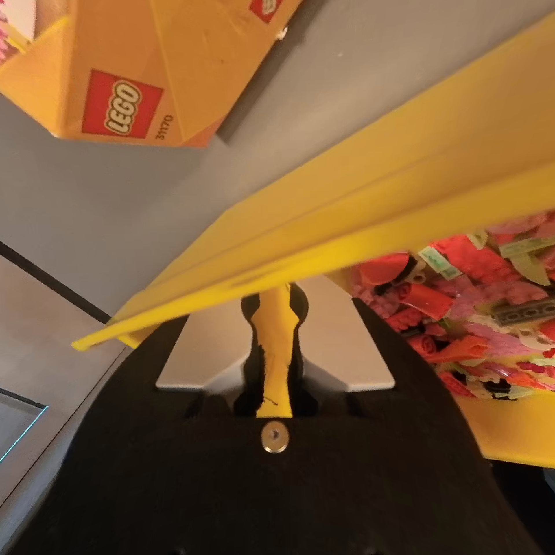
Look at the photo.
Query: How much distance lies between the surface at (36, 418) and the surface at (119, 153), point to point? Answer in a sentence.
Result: The surface at (36, 418) and the surface at (119, 153) are 260.5 cm apart.
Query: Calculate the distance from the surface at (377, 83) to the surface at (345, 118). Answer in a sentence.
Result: Taking depth into account, the surface at (377, 83) and the surface at (345, 118) are 1.5 cm apart.
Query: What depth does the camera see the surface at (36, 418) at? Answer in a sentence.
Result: The distance between the lens and the surface at (36, 418) is 174.5 cm.
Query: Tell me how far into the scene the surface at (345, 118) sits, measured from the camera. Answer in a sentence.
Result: The z-distance from the camera to the surface at (345, 118) is 10.2 cm.
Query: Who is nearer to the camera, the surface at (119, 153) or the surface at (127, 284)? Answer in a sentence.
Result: Comparing the surface at (119, 153) with the surface at (127, 284), the nearer to the camera is the surface at (119, 153).
